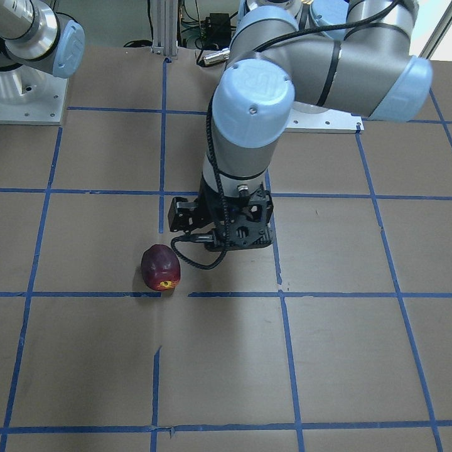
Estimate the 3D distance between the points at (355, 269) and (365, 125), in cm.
40.5
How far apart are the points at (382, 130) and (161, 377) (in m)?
0.803
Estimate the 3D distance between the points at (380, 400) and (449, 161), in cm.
61.5
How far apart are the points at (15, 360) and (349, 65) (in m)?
0.705
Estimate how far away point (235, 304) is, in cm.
84.8
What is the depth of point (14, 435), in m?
0.717
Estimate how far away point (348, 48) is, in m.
0.473
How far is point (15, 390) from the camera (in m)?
0.752
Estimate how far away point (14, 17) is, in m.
0.754
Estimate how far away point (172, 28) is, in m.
1.115
